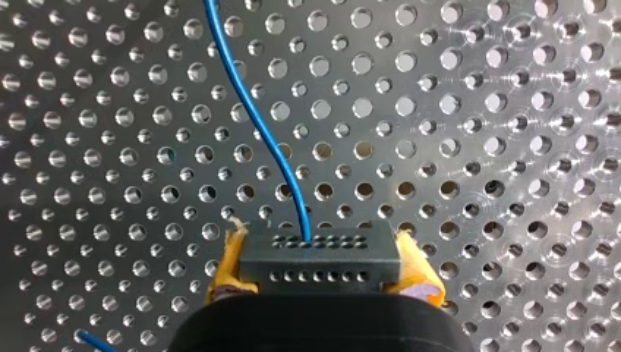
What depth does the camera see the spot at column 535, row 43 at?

around 19.7 cm

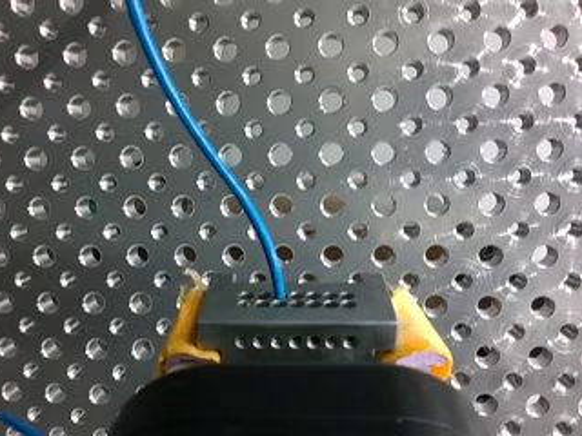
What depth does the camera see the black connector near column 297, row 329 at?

around 11.1 cm

